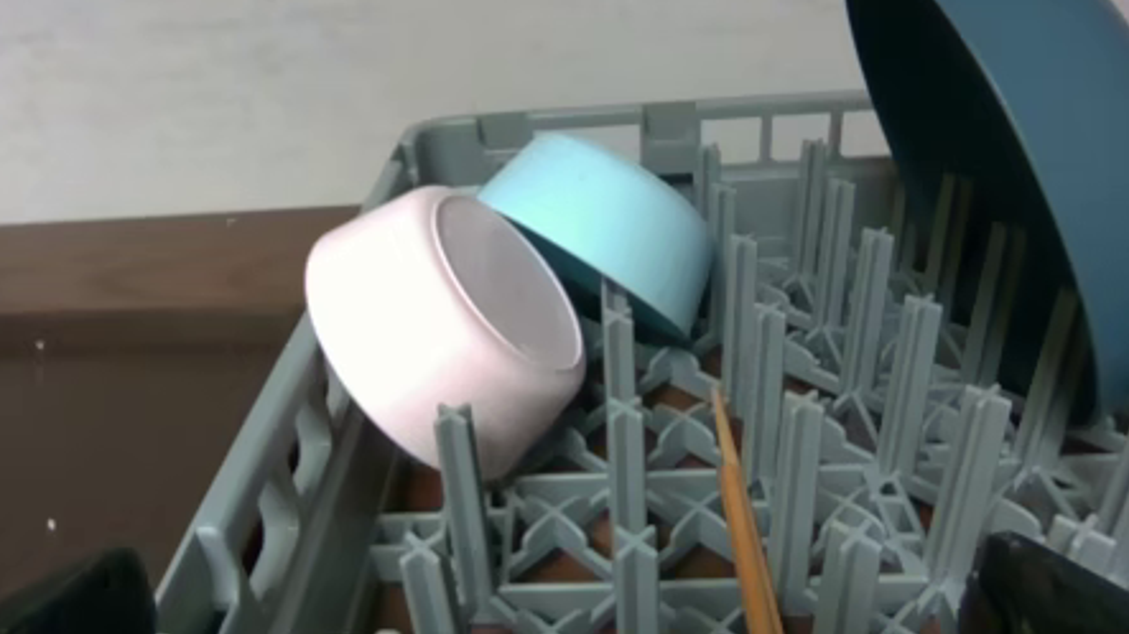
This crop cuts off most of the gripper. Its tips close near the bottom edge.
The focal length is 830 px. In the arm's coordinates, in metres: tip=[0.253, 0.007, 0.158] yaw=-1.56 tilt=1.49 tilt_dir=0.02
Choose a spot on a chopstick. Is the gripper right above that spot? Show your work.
Chopstick: at (760, 594)
Where the gripper would land: below the picture
Offset right in the picture ≈ 0.055 m
Offset up in the picture ≈ 0.121 m
Picture right, in the arm's axes = (cos(yaw), sin(yaw)) = (cos(-1.56), sin(-1.56)) = (0.011, -1.000)
Picture up, in the arm's axes = (-sin(yaw), cos(yaw)) = (1.000, 0.011)
Move = offset right × picture right + offset up × picture up = 0.055 × (0.011, -1.000) + 0.121 × (1.000, 0.011) = (0.122, -0.054) m
Target = tip + move = (0.253, 0.007) + (0.122, -0.054) = (0.375, -0.047) m
Distance to move = √(0.122² + (-0.054)²) = 0.133 m
Lined up (within 0.02 m)? 0.133 ≥ 0.02, so no
